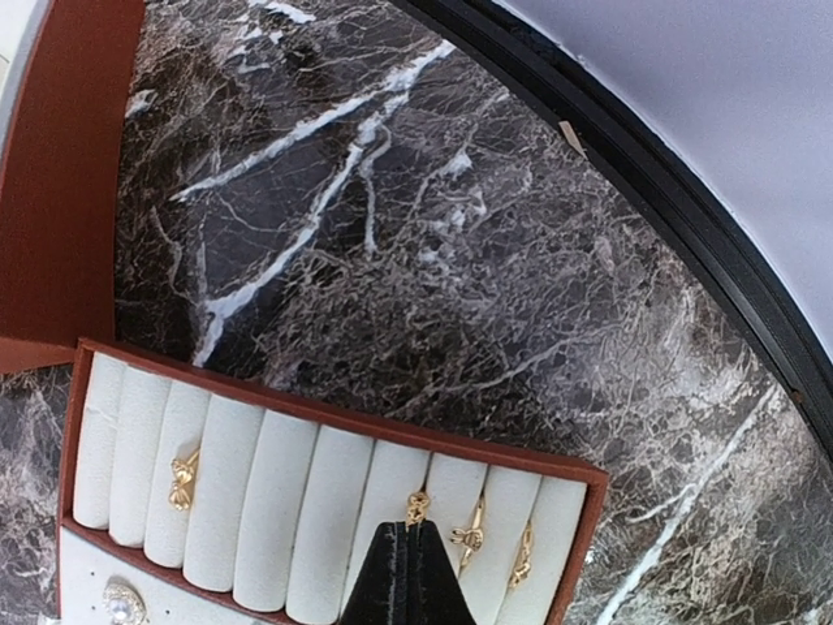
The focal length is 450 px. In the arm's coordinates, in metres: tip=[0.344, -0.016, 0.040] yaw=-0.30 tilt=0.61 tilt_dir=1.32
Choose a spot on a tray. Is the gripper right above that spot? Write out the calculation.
Tray: pixel (327, 422)
Going straight down, the gripper lands at: (409, 506)
Gap right in the image ≈ -0.020 m
Gap up in the image ≈ 0.027 m
Image right, in the arm's axes = (cos(yaw), sin(yaw)) = (cos(-0.30), sin(-0.30)) = (0.955, -0.296)
Image up, in the arm's axes = (-sin(yaw), cos(yaw)) = (0.296, 0.955)
Move = gap right · image right + gap up · image up = -0.020 · (0.955, -0.296) + 0.027 · (0.296, 0.955) = (-0.011, 0.032) m
Target = tip + move = (0.344, -0.016) + (-0.011, 0.032) = (0.333, 0.016) m
Distance to move = √((-0.011)² + 0.032²) = 0.034 m
Lined up (within 0.02 m)? 0.034 ≥ 0.02, so no
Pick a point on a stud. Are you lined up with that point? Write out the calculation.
Stud: pixel (124, 603)
Going straight down, the gripper lands at: (409, 506)
Gap right in the image ≈ -0.086 m
Gap up in the image ≈ -0.034 m
Image right, in the arm's axes = (cos(yaw), sin(yaw)) = (cos(-0.30), sin(-0.30)) = (0.955, -0.296)
Image up, in the arm's axes = (-sin(yaw), cos(yaw)) = (0.296, 0.955)
Move = gap right · image right + gap up · image up = -0.086 · (0.955, -0.296) + (-0.034) · (0.296, 0.955) = (-0.092, -0.007) m
Target = tip + move = (0.344, -0.016) + (-0.092, -0.007) = (0.252, -0.023) m
Distance to move = √((-0.092)² + (-0.007)²) = 0.092 m
Lined up (within 0.02 m)? 0.092 ≥ 0.02, so no
